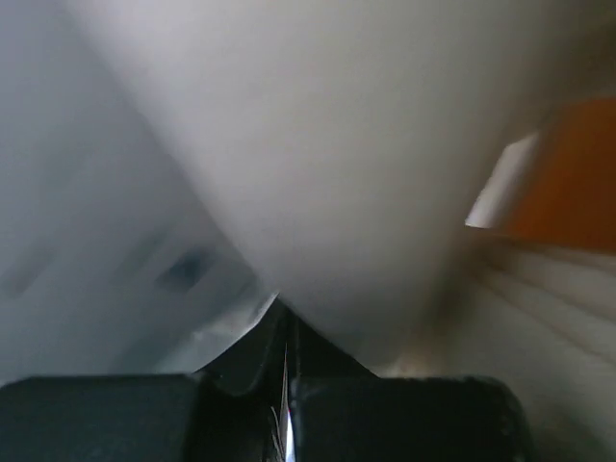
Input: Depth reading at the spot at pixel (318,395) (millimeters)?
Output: About 33 mm
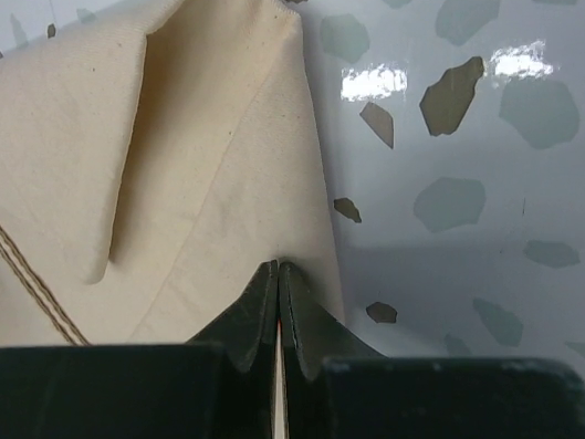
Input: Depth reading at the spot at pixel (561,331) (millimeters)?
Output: About 112 mm
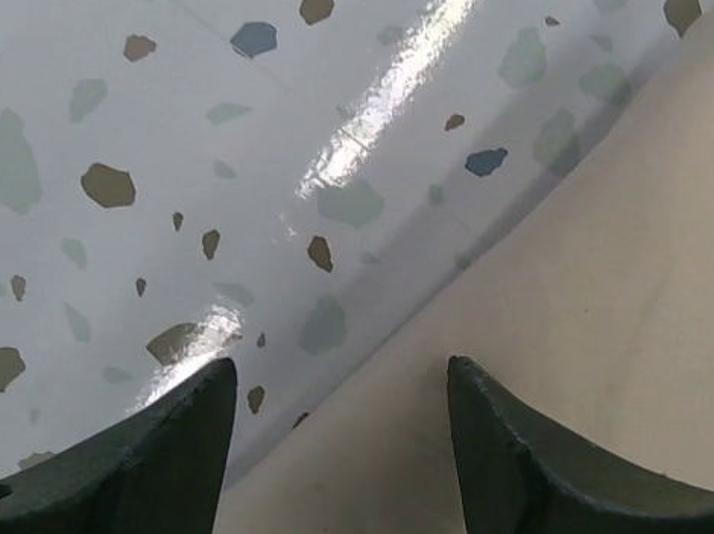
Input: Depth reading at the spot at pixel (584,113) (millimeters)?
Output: About 211 mm
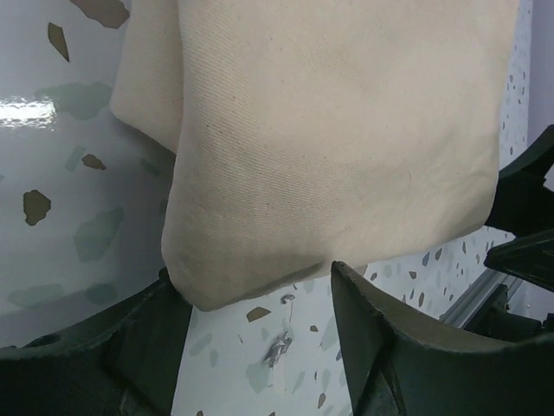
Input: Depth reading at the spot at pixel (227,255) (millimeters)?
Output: About 115 mm
